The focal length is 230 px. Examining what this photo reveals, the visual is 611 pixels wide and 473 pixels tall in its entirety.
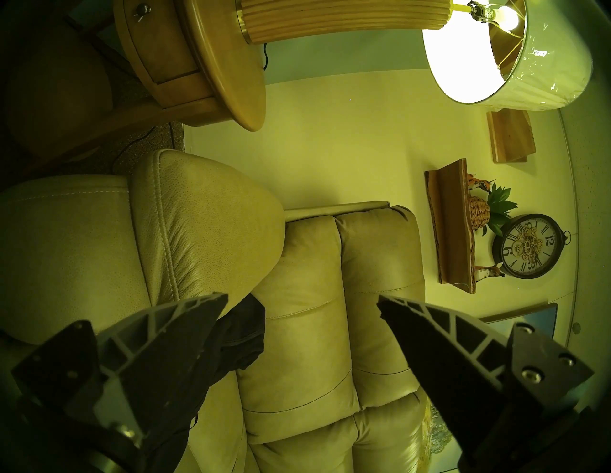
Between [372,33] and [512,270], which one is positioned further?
[512,270]

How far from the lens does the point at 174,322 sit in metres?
0.077

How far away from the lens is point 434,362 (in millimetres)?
69

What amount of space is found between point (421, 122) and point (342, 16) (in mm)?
977

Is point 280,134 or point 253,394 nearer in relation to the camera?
point 253,394

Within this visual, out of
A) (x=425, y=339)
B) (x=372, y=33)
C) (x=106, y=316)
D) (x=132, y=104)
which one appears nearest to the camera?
(x=425, y=339)

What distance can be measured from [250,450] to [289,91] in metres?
1.594

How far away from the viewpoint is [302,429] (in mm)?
657

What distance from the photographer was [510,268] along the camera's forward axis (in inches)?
44.71

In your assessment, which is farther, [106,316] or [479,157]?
[479,157]

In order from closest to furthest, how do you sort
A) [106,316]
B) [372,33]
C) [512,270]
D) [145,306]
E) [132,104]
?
[106,316], [145,306], [132,104], [372,33], [512,270]

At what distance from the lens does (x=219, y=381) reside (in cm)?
48.3

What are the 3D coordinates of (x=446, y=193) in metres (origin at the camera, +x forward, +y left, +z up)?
(1.088, -0.704, 0.206)

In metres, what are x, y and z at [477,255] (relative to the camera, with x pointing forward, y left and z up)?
(1.160, -0.940, -0.112)

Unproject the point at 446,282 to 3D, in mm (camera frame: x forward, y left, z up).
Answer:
(1165, -757, -251)

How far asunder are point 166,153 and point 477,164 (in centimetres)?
147.1

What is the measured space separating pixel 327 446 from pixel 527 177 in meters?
1.680

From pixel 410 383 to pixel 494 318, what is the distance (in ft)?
2.848

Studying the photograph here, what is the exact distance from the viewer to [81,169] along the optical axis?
24.91 inches

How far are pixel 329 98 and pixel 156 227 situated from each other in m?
1.262

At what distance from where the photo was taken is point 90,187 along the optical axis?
16.4 cm

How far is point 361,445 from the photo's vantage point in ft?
2.421

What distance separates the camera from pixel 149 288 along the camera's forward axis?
204 millimetres
